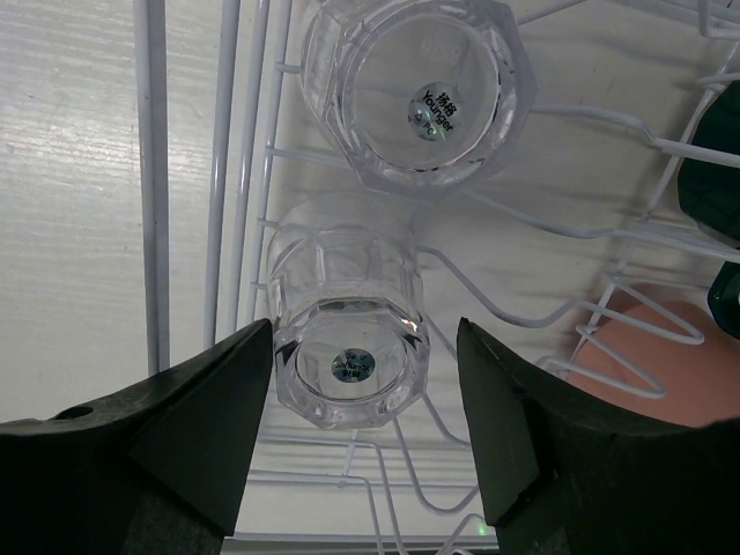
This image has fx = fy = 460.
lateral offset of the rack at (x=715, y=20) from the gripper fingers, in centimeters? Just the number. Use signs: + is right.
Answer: +14.5
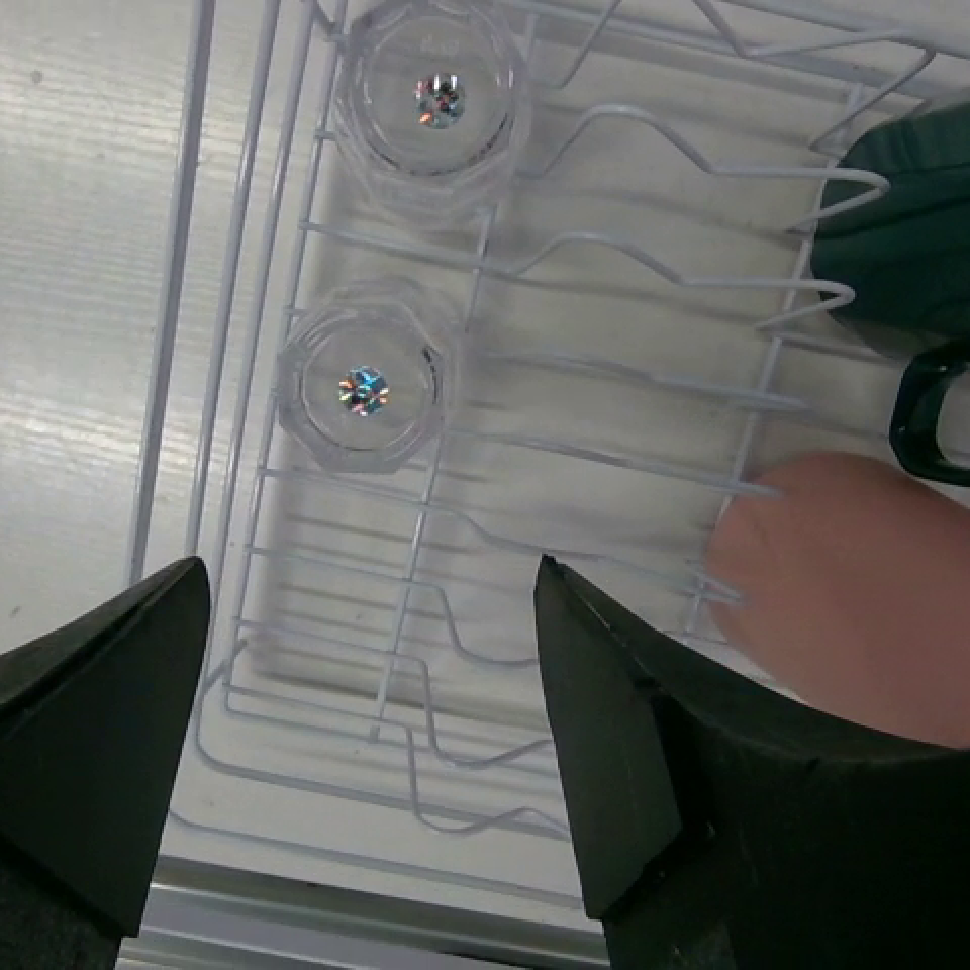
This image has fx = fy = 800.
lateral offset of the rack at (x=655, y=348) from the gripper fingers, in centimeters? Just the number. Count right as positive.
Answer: +10.2
